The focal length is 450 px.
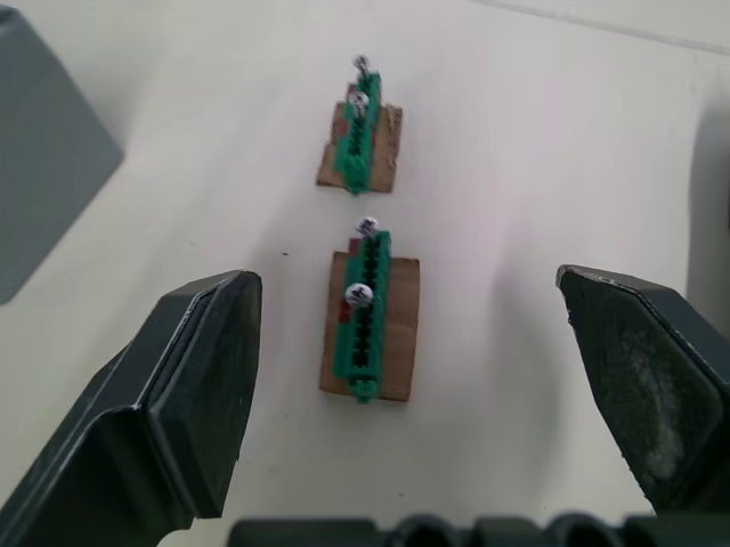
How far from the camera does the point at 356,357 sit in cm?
11.2

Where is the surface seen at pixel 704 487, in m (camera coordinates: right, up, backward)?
(0.047, -0.030, -0.060)

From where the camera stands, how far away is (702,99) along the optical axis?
0.176m

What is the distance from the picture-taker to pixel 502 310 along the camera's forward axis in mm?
134

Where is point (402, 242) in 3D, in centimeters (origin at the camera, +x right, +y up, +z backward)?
(1.2, 1.0, -14.8)

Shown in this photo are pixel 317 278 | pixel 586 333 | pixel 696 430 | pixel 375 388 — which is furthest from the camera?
pixel 317 278

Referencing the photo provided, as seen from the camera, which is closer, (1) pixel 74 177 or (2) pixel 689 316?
(2) pixel 689 316

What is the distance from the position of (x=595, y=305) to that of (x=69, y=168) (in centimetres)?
16.4

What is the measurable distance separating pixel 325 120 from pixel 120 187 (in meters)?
0.082

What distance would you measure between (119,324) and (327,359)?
6.8cm

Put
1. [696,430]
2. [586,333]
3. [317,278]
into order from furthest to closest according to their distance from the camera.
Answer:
[317,278] > [586,333] > [696,430]

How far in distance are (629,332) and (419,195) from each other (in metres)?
0.094

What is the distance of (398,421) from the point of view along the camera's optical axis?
12.0cm

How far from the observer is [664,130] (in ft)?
0.554

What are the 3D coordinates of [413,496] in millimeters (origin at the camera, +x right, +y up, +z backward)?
(12, -57, -111)

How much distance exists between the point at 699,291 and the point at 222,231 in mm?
155

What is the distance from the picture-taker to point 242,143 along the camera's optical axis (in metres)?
0.172

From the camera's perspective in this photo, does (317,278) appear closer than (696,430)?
No

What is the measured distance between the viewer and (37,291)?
146 millimetres

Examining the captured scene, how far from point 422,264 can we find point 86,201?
0.123m

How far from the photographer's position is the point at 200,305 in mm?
72

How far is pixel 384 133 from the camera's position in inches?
6.40

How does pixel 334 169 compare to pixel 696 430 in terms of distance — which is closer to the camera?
pixel 696 430
